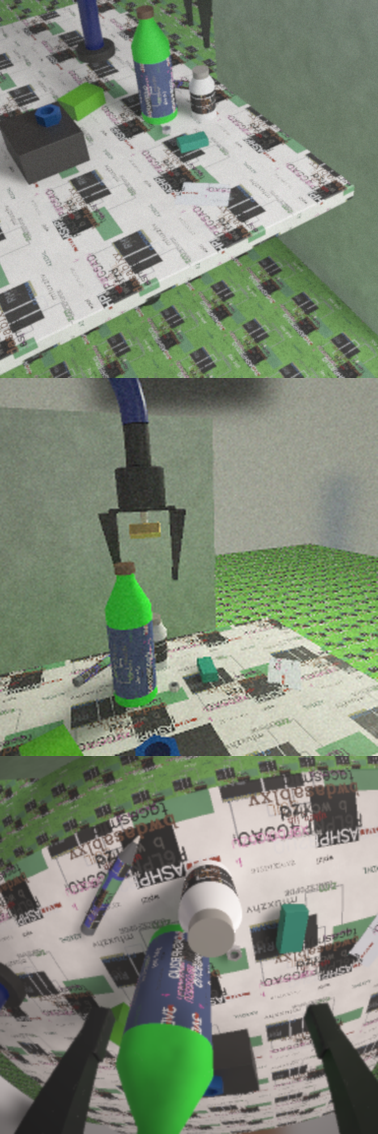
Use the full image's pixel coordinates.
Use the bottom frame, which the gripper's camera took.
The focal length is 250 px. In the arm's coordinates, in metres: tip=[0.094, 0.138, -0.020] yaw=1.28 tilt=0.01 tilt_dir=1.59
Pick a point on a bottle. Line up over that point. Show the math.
Bottle: at (209, 909)
Where the gripper would land: (207, 934)
Gap right in the image ≈ 0.002 m
Gap up in the image ≈ 0.012 m
Image right, in the arm's axes = (cos(yaw), sin(yaw)) = (cos(1.28), sin(1.28)) = (0.287, 0.958)
Image up, in the arm's axes = (-sin(yaw), cos(yaw)) = (-0.958, 0.287)
Move = gap right · image right + gap up · image up = 0.002 · (0.287, 0.958) + 0.012 · (-0.958, 0.287) = (-0.011, 0.005) m
Target = tip + move = (0.094, 0.138) + (-0.011, 0.005) = (0.083, 0.143) m
Length of the move = √((-0.011)² + 0.005²) = 0.012 m
Lined up already (within 0.02 m)? 0.012 < 0.02, so yes
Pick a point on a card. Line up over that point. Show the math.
Card: at (376, 937)
Where the gripper would land: (207, 934)
Gap right in the image ≈ 0.221 m
Gap up in the image ≈ -0.076 m
Image right, in the arm's axes = (cos(yaw), sin(yaw)) = (cos(1.28), sin(1.28)) = (0.287, 0.958)
Image up, in the arm's axes = (-sin(yaw), cos(yaw)) = (-0.958, 0.287)
Move = gap right · image right + gap up · image up = 0.221 · (0.287, 0.958) + (-0.076) · (-0.958, 0.287) = (0.136, 0.190) m
Target = tip + move = (0.094, 0.138) + (0.136, 0.190) = (0.230, 0.328) m
Length of the move = √(0.136² + 0.190²) = 0.234 m
Lined up already (within 0.02 m)? 0.234 ≥ 0.02, so no
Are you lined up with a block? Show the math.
Block: at (292, 928)
Where the gripper would land: (207, 934)
Gap right in the image ≈ 0.087 m
Gap up in the image ≈ -0.047 m (as if seen from straight overhead; perspective puts the point's pixel above the landing spot)
Image right, in the arm's axes = (cos(yaw), sin(yaw)) = (cos(1.28), sin(1.28)) = (0.287, 0.958)
Image up, in the arm's axes = (-sin(yaw), cos(yaw)) = (-0.958, 0.287)
Move = gap right · image right + gap up · image up = 0.087 · (0.287, 0.958) + (-0.047) · (-0.958, 0.287) = (0.070, 0.070) m
Target = tip + move = (0.094, 0.138) + (0.070, 0.070) = (0.164, 0.208) m
Length of the move = √(0.070² + 0.070²) = 0.099 m
Lined up (within 0.02 m)? 0.099 ≥ 0.02, so no
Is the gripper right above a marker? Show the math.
Marker: at (109, 888)
Where the gripper would land: (207, 934)
Gap right in the image ≈ -0.092 m
Gap up in the image ≈ 0.003 m
Image right, in the arm's axes = (cos(yaw), sin(yaw)) = (cos(1.28), sin(1.28)) = (0.287, 0.958)
Image up, in the arm's axes = (-sin(yaw), cos(yaw)) = (-0.958, 0.287)
Move = gap right · image right + gap up · image up = -0.092 · (0.287, 0.958) + 0.003 · (-0.958, 0.287) = (-0.029, -0.087) m
Target = tip + move = (0.094, 0.138) + (-0.029, -0.087) = (0.065, 0.051) m
Length of the move = √((-0.029)² + (-0.087)²) = 0.092 m
Lined up (within 0.02 m)? 0.092 ≥ 0.02, so no
